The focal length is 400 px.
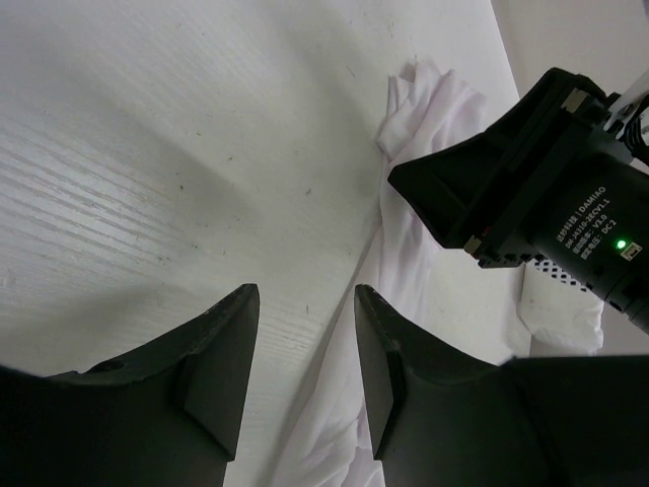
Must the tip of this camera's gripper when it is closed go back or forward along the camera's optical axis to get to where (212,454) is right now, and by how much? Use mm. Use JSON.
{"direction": "back", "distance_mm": 56}

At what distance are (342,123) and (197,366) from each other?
192mm

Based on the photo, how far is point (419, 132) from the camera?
0.961 ft

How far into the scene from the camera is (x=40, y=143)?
0.121 meters

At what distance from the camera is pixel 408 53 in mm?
304

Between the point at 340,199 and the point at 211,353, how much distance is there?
165 millimetres

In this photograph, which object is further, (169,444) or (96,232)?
(96,232)

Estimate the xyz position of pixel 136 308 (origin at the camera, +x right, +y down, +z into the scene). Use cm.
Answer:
(-6.8, 2.2, 14.7)

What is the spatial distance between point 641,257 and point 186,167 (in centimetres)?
18.9

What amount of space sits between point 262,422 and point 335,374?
56mm

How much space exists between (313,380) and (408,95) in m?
0.216

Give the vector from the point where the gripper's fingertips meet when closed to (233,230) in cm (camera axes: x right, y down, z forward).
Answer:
(-3.3, -2.5, 3.2)

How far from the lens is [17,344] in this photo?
0.389 ft

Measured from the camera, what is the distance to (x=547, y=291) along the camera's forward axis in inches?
23.93

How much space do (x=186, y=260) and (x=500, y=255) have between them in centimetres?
15.4

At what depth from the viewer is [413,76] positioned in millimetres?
313

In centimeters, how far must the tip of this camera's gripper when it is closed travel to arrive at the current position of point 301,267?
7.0

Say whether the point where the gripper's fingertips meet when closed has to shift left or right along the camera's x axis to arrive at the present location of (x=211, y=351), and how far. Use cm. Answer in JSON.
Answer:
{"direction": "left", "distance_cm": 2.0}

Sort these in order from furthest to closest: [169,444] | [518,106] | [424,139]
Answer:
[424,139]
[518,106]
[169,444]

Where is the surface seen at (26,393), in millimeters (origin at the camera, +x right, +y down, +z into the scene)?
(-30, 15, 40)

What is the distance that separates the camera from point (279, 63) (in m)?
0.198

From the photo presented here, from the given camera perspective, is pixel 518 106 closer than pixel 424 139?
Yes

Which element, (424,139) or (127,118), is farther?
(424,139)

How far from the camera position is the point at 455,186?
22.7 cm

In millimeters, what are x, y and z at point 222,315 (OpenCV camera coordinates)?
(-26, 18, 110)

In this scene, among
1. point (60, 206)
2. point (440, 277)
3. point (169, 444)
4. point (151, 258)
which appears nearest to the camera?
point (169, 444)

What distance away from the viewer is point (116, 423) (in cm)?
5.3
